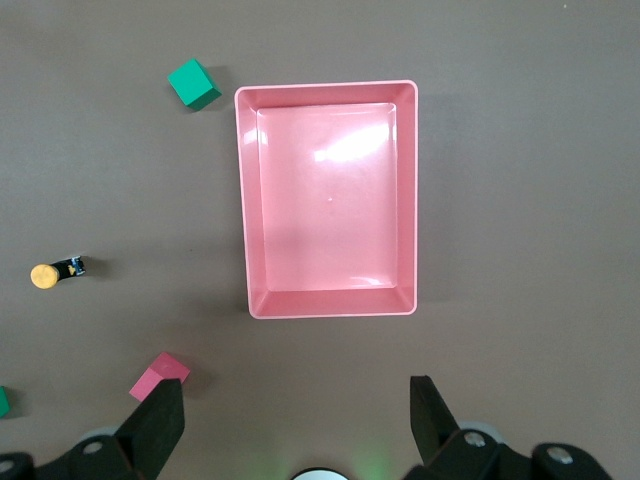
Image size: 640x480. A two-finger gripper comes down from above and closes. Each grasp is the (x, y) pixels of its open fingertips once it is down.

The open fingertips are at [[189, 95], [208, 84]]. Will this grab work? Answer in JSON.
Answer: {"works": false, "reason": "too_narrow"}

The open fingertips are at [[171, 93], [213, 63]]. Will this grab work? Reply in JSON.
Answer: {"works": true}

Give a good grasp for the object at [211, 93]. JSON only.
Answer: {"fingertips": [[178, 99], [216, 73]]}

